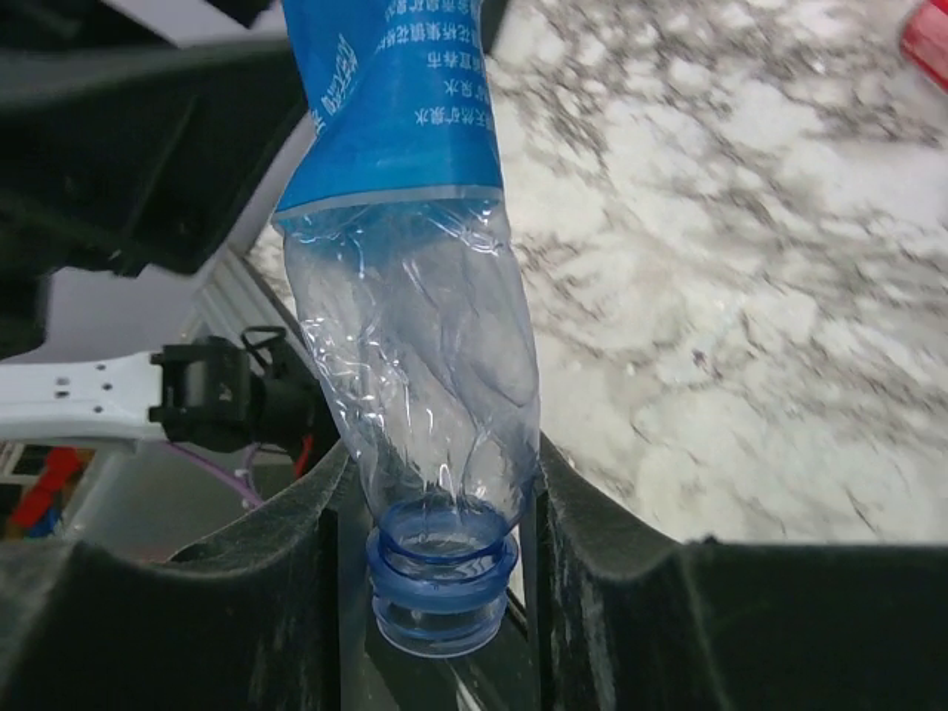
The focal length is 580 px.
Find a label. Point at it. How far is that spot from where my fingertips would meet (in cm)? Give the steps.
Where the fingertips would meet: pixel (455, 436), depth ≈ 14.9 cm
Label: pixel (393, 74), depth ≈ 9.9 cm
Ahead = object depth − fingertip depth = 9.9 − 14.9 = -5.0 cm
Right of the fingertips ≈ -0.9 cm
Down from the fingertips ≈ -6.9 cm
Total distance = √(ahead² + right² + down²) = √((-5.0)² + (-0.9)² + (-6.9)²) = 8.6 cm
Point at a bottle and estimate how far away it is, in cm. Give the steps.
Location: (403, 273)
Edge pixels: (307, 338), (524, 303)
Size in pixels = √((524 − 307)² + (338 − 303)²) = 220 px
True size ≈ 4.2 cm
Distance from the camera = focal length × true size / size in pixels = 580 × 4.2 / 220 = 11.1 cm
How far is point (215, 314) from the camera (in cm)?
72.5
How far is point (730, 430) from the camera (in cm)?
35.0
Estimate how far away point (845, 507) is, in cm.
30.8
